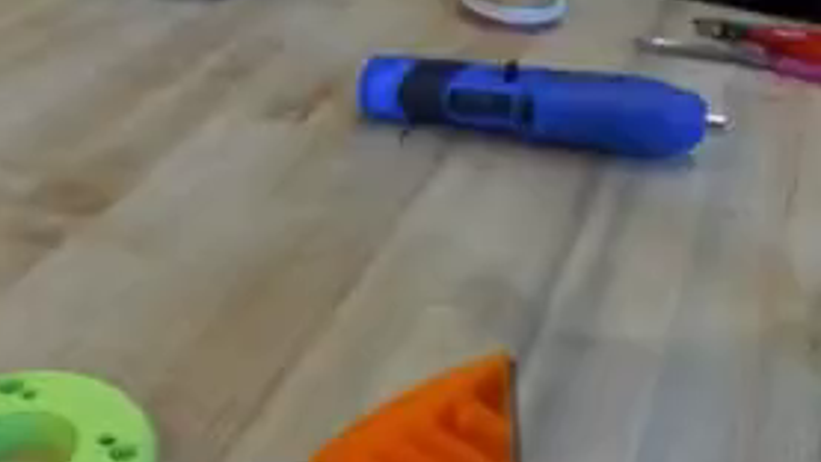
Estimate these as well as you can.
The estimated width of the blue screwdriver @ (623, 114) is 4.1 cm.
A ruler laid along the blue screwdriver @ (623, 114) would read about 20.5 cm.
